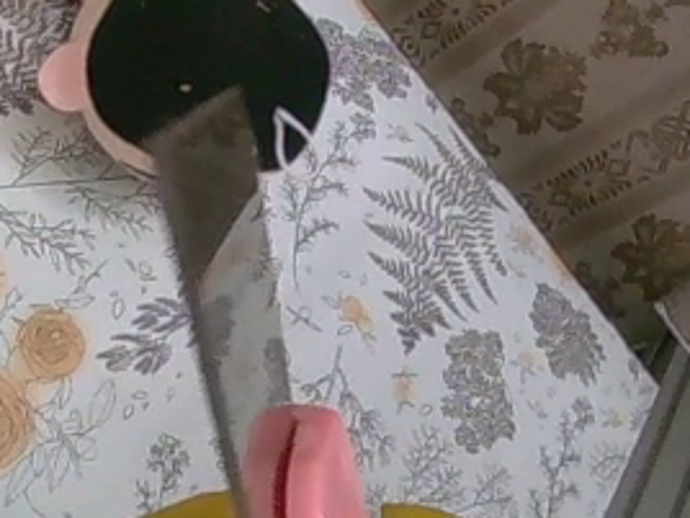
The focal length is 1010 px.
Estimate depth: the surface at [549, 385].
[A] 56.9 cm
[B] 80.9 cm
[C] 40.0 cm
A
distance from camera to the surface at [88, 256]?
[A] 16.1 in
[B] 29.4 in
A
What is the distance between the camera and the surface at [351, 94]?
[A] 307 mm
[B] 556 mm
B
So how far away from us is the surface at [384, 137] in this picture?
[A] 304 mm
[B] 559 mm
B
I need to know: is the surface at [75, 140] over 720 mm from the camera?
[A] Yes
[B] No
B
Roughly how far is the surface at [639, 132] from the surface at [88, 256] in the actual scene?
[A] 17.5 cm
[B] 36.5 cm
B
